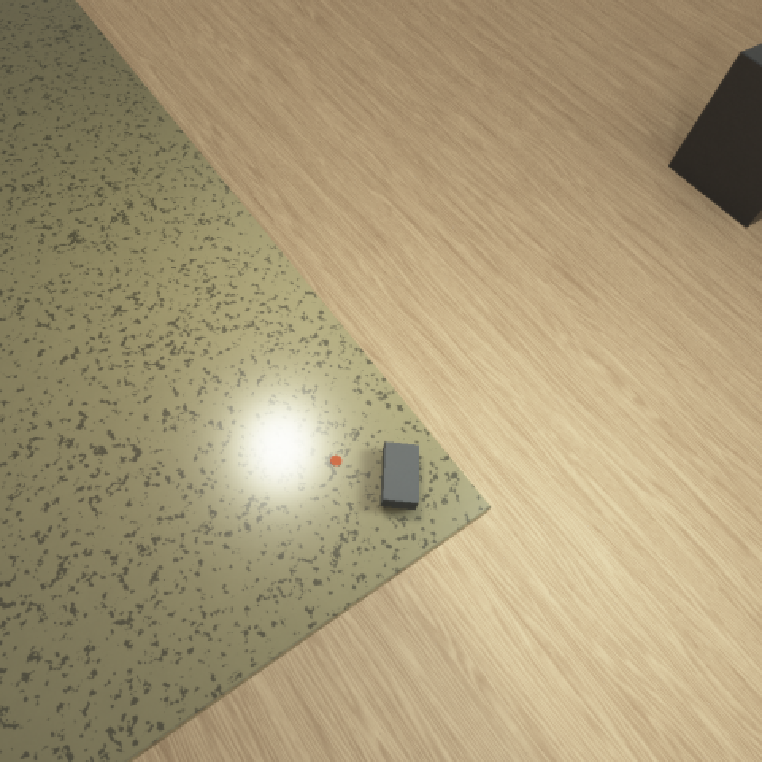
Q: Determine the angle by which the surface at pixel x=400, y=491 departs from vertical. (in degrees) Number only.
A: 90
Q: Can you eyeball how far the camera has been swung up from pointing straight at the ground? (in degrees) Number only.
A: 34
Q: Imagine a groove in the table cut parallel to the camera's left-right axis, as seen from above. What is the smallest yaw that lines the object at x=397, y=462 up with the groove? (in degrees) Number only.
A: 88
